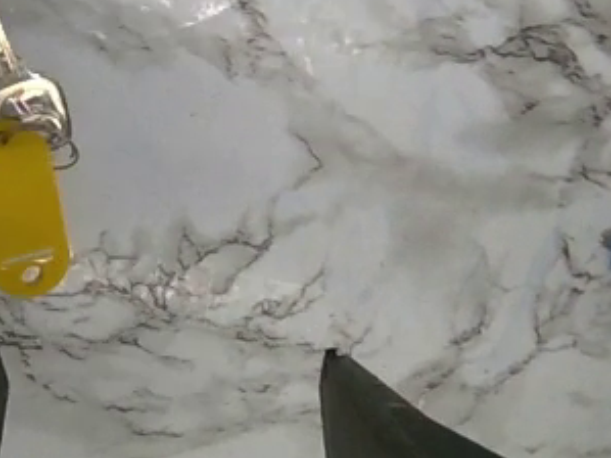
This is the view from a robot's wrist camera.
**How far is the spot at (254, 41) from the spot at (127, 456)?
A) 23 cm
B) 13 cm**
B)

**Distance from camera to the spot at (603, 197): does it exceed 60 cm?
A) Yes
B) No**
B)

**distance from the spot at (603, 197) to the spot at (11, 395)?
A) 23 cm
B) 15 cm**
A)

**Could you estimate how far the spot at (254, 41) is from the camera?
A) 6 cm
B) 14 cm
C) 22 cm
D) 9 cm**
C)

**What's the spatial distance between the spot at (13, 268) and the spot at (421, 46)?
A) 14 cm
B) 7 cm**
A)

